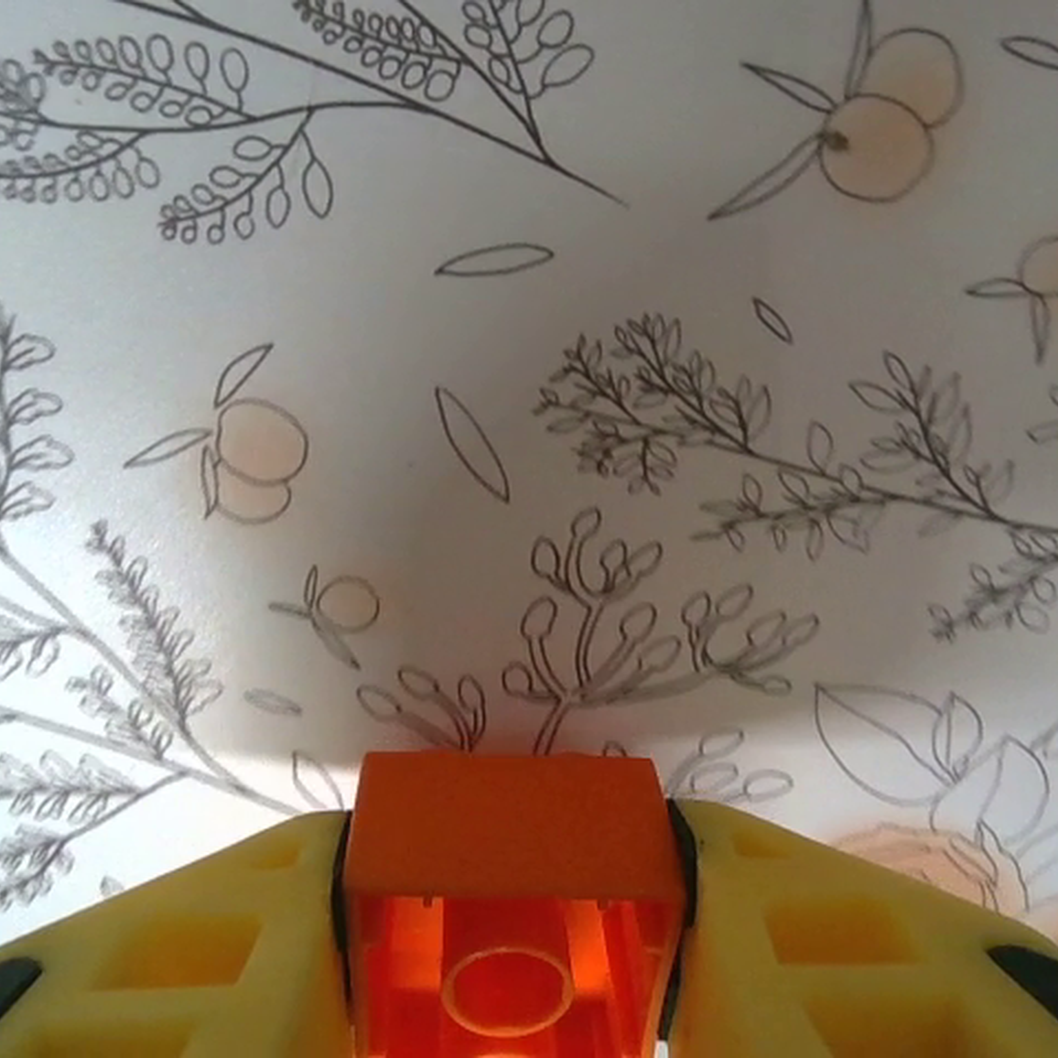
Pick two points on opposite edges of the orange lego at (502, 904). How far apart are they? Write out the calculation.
Real size: about 3.2 cm
Edge pixels: (347, 904), (684, 904)
Size in pixels = 684 - 347 = 337 px
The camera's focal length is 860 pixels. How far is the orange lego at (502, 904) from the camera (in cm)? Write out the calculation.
Depth = focal length * real size / size in pixels = 860 * 3.2 / 337 = 8.2 cm
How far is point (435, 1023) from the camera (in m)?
0.096
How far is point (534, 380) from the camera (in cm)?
8.7
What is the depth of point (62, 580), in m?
0.093
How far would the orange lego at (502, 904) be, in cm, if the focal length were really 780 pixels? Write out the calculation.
Depth = focal length * real size / size in pixels = 780 * 3.2 / 337 = 7.4 cm
